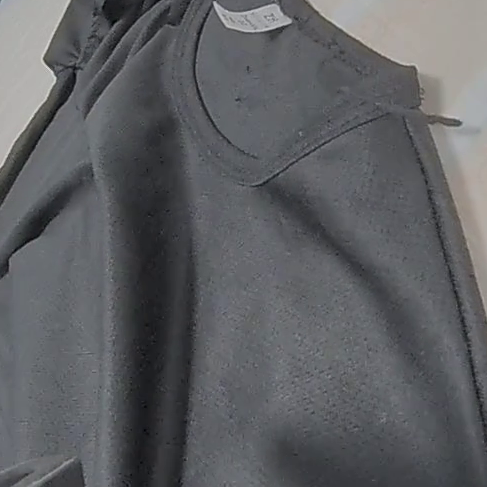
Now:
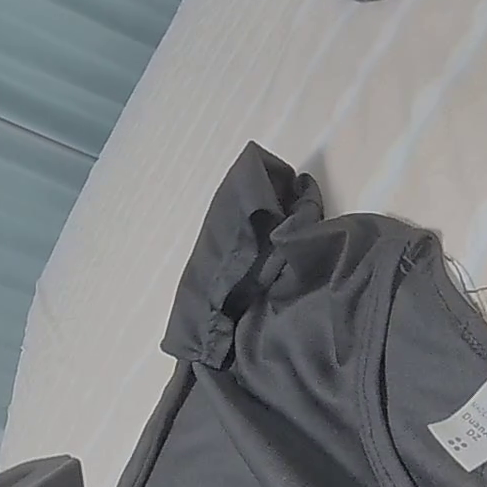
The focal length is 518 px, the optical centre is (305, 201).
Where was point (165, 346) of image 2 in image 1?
[47, 60]
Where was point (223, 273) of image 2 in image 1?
out of view
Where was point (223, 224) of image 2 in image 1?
out of view
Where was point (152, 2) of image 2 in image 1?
out of view
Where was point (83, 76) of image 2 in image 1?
out of view
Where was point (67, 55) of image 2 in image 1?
out of view
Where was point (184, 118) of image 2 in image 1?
out of view
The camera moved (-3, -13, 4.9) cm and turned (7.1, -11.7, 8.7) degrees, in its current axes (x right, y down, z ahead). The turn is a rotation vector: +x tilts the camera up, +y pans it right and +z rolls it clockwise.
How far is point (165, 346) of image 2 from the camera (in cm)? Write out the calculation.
In image 1: (47, 60)
Lens distortion: too large to triangulate
Depth by eye ≈ 33.9 cm
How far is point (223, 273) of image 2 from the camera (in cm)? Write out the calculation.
In image 1: out of view, so can't triangulate
Depth by eye ≈ 29.5 cm
